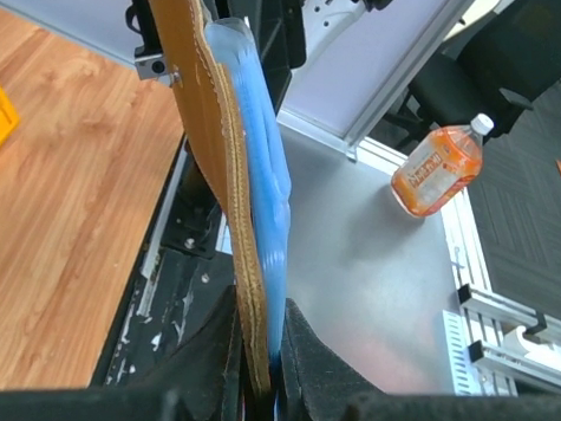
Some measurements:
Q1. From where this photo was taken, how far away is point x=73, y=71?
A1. approx. 75.7 cm

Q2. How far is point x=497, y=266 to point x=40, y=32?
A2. approx. 241.7 cm

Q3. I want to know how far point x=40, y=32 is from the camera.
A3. approx. 77.7 cm

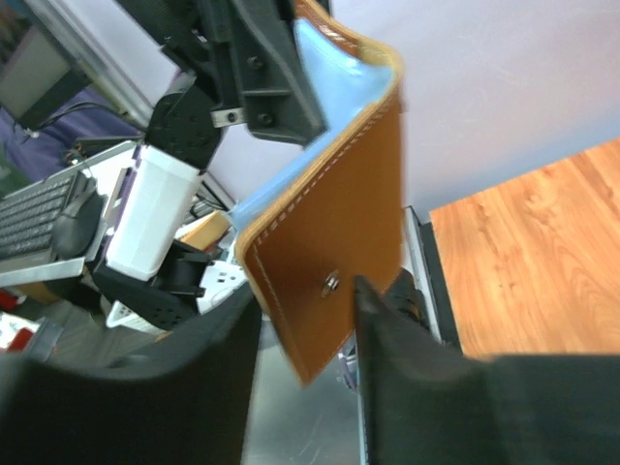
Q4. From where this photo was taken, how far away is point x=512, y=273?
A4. approx. 57.2 cm

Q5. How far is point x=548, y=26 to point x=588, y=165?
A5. approx. 21.8 cm

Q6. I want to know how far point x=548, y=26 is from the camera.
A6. approx. 57.5 cm

